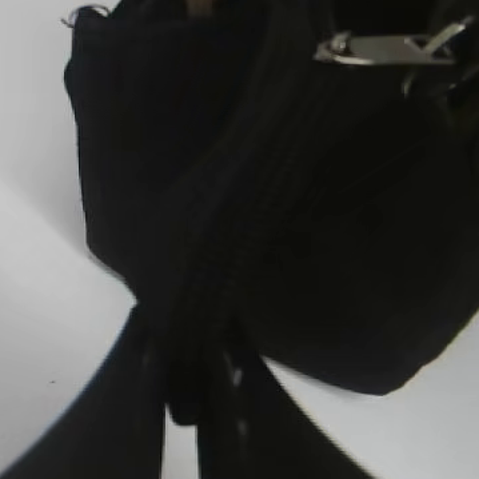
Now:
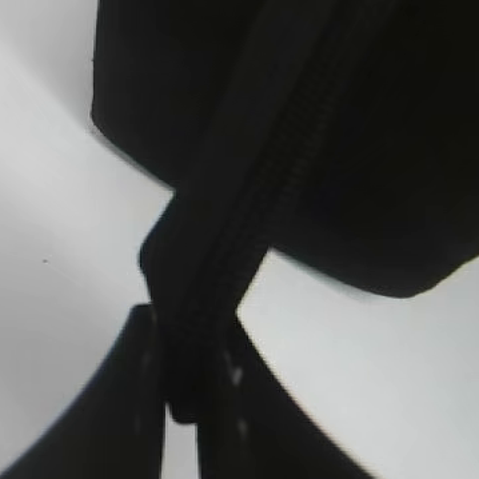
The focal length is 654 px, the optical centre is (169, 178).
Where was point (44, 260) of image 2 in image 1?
[51, 380]
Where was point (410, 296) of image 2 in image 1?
[383, 394]
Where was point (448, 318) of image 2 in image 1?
[427, 409]
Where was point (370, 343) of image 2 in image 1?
[356, 439]
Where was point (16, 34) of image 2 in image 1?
[21, 177]
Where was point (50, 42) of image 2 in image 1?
[50, 181]
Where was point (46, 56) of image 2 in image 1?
[47, 194]
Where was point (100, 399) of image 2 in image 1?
on the gripper
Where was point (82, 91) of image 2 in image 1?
[79, 222]
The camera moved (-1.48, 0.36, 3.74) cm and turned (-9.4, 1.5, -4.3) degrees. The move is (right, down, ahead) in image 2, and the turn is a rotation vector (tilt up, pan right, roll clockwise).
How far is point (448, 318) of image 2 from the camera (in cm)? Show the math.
Same point in image 1: (427, 409)
Lens distortion: small
With the camera's turn undone = (427, 409) rotated by (9.4, -1.5, 4.3) degrees = (383, 309)
Parallax in x = 383 - 448 = -65 px
Pixels from centre = 383 - 169 = 214 px
Depth = (focal length × move right - pixels from centre × move ahead) / parallax = (654 × (-1.48) - 214 × 3.74) / (-65) = (-967.92 - 800.36) / (-65) = -1768.28 / (-65) = 27.2 cm
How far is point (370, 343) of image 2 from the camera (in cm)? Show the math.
Same point in image 1: (356, 439)
Lens distortion: small
With the camera's turn undone = (356, 439) rotated by (9.4, -1.5, 4.3) degrees = (314, 332)
Parallax in x = 314 - 370 = -56 px
Pixels from centre = 314 - 169 = 145 px
Depth = (focal length × move right - pixels from centre × move ahead) / parallax = (654 × (-1.48) - 145 × 3.74) / (-56) = (-967.92 - 542.3) / (-56) = -1510.22 / (-56) = 27.0 cm
